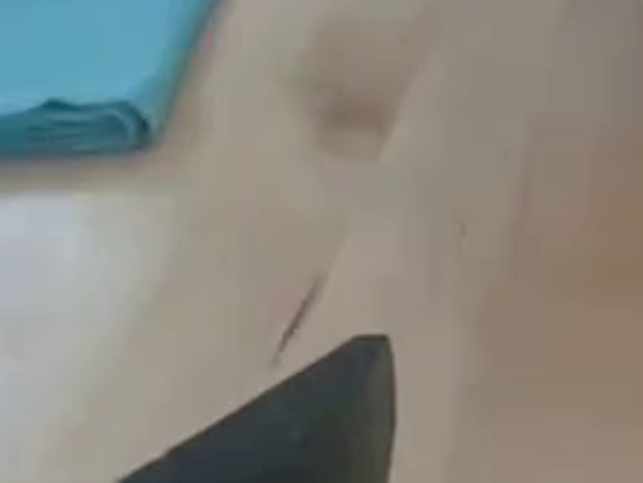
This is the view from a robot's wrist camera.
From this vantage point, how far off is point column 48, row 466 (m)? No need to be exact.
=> 0.25
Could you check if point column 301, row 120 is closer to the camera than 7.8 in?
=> no
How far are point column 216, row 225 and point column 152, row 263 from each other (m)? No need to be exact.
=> 0.02
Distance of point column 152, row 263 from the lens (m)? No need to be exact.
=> 0.29
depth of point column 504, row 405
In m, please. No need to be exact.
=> 0.23
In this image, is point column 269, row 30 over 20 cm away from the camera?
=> yes
